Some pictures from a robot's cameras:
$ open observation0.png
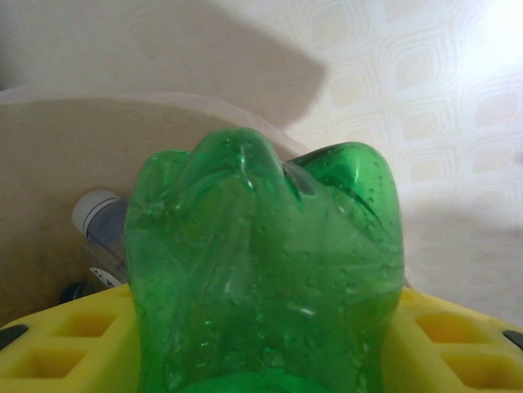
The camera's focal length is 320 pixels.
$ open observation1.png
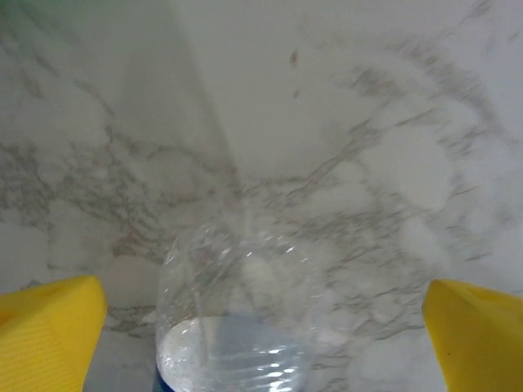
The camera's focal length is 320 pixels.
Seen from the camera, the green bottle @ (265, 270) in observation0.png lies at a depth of 6.3cm.
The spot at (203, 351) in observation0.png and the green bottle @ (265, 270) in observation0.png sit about 1.9cm from each other.
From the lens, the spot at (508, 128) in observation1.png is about 18.4cm away.
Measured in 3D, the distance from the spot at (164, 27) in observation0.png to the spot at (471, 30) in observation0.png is 20.8cm.
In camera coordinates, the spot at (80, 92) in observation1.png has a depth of 13.1cm.
